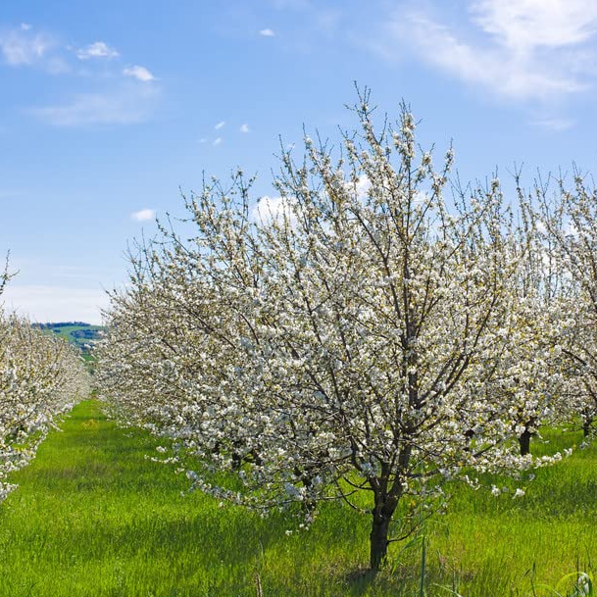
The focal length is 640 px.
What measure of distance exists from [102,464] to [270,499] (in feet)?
43.8

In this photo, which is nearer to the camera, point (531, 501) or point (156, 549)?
point (156, 549)

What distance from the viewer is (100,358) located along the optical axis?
39.8 m

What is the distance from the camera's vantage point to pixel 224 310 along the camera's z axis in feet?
40.4

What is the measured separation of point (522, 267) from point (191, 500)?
913 cm

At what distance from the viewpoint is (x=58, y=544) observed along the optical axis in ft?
36.2

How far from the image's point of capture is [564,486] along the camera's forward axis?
14.6m

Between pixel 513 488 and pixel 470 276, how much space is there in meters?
7.90

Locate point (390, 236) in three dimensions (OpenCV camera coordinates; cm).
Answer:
(124, -83, 857)

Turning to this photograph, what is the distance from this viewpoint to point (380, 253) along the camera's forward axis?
8362mm

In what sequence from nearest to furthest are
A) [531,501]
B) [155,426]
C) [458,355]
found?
[458,355], [531,501], [155,426]

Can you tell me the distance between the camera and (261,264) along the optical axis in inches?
396

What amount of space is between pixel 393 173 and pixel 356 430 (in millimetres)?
3395

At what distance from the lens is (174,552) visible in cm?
1038

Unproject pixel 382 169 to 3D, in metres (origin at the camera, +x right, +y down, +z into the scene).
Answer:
(1.11, -1.70, 8.34)

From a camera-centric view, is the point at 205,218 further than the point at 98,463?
No

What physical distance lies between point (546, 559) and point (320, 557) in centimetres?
338

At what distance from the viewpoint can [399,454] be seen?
8.40 metres

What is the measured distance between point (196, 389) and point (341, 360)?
13.6ft

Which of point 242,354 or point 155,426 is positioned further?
point 155,426

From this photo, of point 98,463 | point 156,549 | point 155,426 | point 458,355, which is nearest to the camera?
point 458,355

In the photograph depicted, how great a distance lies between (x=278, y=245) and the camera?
9621mm

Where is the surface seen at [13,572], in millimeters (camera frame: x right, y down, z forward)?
(-4054, 3890, 9443)
